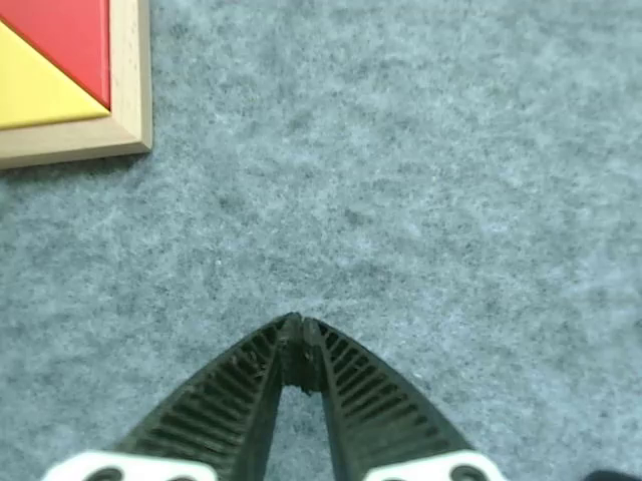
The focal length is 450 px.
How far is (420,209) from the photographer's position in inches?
5.52

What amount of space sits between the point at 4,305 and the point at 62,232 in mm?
28

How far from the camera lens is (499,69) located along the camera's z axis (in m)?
0.15

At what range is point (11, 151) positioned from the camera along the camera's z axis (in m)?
0.14

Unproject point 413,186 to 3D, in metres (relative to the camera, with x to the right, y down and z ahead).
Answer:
(0.025, -0.017, 0.141)

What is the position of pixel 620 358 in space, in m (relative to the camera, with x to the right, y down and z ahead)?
(0.083, 0.034, 0.131)

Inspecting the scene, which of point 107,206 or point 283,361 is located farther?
point 107,206

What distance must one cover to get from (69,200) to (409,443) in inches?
5.02

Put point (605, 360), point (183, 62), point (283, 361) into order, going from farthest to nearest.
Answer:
point (183, 62) > point (605, 360) > point (283, 361)

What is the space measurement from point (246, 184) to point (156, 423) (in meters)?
0.08

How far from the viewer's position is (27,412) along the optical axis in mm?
136

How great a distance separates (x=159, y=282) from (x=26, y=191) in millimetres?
55

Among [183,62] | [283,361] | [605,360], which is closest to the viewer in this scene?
[283,361]

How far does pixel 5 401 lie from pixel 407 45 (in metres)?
0.17

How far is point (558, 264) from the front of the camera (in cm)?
13.6

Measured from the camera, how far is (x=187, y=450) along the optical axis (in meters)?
0.08

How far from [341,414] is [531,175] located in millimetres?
96

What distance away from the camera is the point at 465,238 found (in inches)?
5.44

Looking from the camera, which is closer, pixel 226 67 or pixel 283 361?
pixel 283 361

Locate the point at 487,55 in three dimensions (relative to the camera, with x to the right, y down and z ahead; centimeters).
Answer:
(5.0, -6.0, 14.7)

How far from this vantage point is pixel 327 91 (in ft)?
0.48

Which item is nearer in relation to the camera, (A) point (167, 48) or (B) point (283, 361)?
(B) point (283, 361)

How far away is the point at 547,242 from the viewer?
0.449ft
